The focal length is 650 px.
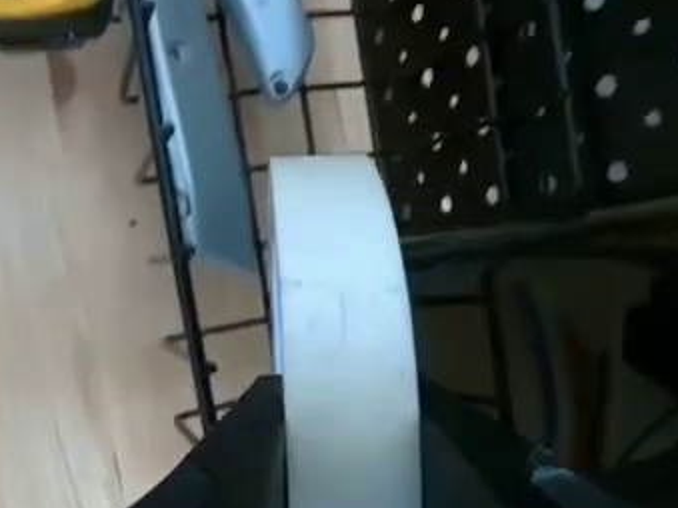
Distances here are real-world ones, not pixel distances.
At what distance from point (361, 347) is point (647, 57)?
143 mm

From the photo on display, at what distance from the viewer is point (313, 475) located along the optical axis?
85 millimetres

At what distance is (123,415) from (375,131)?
0.535 ft

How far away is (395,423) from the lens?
8.8 centimetres

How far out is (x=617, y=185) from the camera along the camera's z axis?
0.201 metres

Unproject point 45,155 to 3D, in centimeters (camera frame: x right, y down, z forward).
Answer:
(-11.3, -3.8, 24.1)

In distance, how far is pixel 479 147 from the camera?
245 mm

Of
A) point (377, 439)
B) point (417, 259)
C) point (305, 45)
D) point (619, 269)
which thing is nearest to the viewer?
point (377, 439)

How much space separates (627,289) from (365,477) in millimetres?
53

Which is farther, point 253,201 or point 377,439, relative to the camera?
point 253,201

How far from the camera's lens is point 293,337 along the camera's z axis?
9.2 centimetres

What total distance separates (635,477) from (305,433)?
59mm

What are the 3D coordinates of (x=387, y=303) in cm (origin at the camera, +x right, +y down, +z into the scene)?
(0.7, 0.7, 9.7)

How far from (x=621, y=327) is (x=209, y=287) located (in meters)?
0.192

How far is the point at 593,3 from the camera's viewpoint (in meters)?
0.200

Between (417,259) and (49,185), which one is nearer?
(417,259)

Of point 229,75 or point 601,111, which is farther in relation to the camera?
point 229,75

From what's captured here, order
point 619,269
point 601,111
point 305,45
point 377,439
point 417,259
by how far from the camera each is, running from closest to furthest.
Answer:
1. point 377,439
2. point 619,269
3. point 417,259
4. point 601,111
5. point 305,45

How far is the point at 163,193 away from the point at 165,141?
0.68 inches

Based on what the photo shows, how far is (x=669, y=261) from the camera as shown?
0.331 feet

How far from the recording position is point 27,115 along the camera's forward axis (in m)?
0.239

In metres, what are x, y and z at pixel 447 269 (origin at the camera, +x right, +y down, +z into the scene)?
(0.023, 0.003, 0.146)

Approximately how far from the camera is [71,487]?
23.8 centimetres
